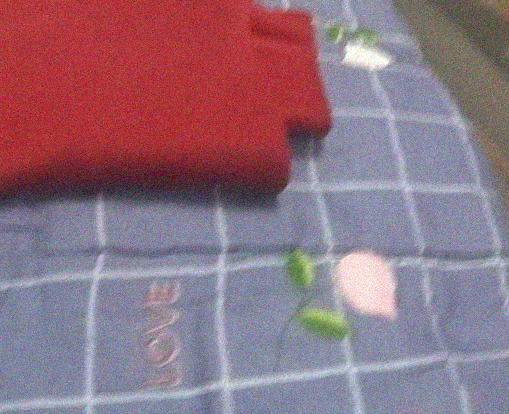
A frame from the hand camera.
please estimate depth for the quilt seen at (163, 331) Approximately 25.5 centimeters.
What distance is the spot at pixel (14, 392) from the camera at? Approximately 21.4 centimeters.
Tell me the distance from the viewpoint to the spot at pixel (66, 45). Approximately 33.5 centimeters.
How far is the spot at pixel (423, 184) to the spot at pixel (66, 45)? Approximately 26.9 centimeters.
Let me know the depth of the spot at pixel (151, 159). Approximately 28.9 centimeters.
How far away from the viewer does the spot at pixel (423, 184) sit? Approximately 36.6 centimeters.
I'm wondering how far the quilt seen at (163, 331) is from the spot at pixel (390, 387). Approximately 12.7 centimeters.
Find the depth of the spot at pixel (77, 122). Approximately 29.2 centimeters.
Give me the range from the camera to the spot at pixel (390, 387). Approximately 26.5 centimeters.
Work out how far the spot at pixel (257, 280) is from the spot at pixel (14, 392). Approximately 14.2 centimeters.
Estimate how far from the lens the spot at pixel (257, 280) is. Approximately 28.5 centimeters.
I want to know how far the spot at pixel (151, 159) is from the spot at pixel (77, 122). Approximately 5.1 centimeters.
